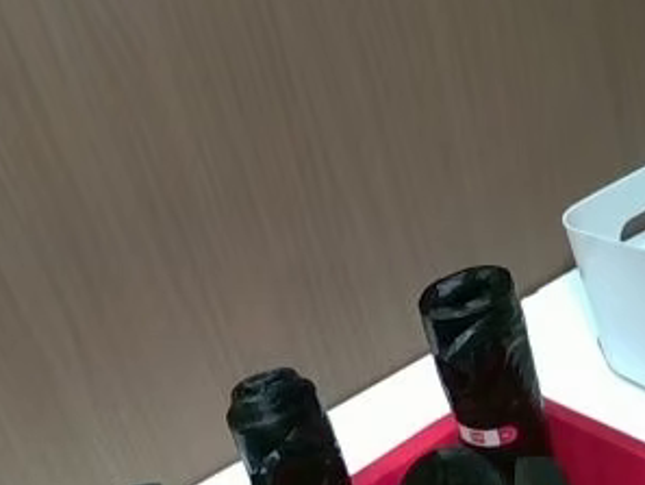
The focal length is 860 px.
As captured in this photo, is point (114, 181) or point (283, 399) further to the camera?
point (114, 181)

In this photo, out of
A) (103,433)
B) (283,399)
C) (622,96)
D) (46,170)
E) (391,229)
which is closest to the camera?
(283,399)

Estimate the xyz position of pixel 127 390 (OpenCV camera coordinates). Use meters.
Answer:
(-0.131, 0.098, 0.572)

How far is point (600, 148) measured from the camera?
0.728m

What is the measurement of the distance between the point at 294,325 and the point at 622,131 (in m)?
0.336

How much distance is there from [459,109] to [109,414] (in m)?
0.336

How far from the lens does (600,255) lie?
1.730 feet

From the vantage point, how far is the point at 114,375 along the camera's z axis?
1.853 ft

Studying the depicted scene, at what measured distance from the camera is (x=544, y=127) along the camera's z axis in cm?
69.4

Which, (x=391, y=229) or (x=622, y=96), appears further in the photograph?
(x=622, y=96)

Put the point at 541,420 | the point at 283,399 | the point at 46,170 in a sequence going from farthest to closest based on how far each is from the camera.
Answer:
the point at 46,170 → the point at 541,420 → the point at 283,399

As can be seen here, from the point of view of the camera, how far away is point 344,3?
590mm

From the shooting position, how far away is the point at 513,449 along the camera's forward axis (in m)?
0.419

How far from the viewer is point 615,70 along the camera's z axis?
0.717m

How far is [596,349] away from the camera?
623 millimetres

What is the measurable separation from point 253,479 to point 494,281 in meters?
0.143

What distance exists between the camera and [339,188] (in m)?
0.617

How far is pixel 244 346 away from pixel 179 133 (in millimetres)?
158

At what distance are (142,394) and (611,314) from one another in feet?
1.022

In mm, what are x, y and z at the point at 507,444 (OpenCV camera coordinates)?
(89, 97, 418)

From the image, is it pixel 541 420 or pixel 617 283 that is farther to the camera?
pixel 617 283

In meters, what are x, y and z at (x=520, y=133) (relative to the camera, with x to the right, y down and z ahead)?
(0.157, -0.087, 0.685)

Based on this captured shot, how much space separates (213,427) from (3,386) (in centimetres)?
15.0
